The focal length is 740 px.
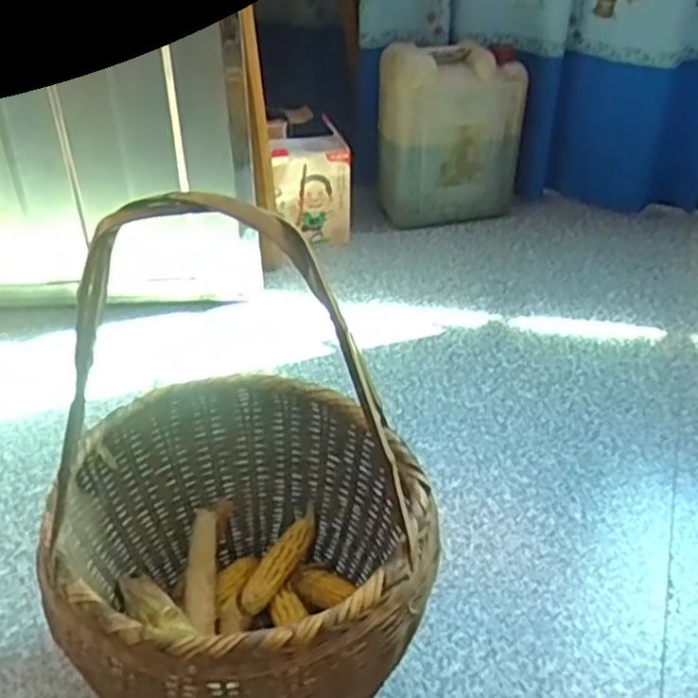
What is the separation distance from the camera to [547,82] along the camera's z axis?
182.6 cm

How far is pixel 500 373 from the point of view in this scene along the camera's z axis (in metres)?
1.431

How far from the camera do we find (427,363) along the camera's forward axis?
1.451 meters

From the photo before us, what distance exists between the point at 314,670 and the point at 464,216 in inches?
57.30

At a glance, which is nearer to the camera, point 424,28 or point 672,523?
point 672,523

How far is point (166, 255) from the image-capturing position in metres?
1.567

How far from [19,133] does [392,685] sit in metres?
1.164

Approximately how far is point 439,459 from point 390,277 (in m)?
0.582

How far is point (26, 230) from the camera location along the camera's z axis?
1.498 m

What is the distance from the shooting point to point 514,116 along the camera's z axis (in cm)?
175.8

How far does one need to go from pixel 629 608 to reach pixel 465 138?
1119 millimetres

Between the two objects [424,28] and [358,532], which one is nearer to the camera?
[358,532]

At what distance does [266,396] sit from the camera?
948mm

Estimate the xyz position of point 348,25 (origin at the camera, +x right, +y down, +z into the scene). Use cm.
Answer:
(-0.1, -81.1, 186.3)

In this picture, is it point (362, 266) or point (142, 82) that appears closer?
point (142, 82)

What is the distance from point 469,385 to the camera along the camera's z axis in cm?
139.6

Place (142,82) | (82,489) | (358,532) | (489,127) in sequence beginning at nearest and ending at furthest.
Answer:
1. (82,489)
2. (358,532)
3. (142,82)
4. (489,127)

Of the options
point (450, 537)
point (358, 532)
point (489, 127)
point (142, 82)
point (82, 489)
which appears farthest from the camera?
point (489, 127)

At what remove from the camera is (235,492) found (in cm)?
101.7

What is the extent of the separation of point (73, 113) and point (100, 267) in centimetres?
90.4

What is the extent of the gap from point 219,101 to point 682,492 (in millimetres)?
1046

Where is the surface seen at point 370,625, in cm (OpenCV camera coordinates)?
(1.9, 24.6, 66.1)

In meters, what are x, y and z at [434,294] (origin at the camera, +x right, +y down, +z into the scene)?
(0.190, -0.121, 1.653)
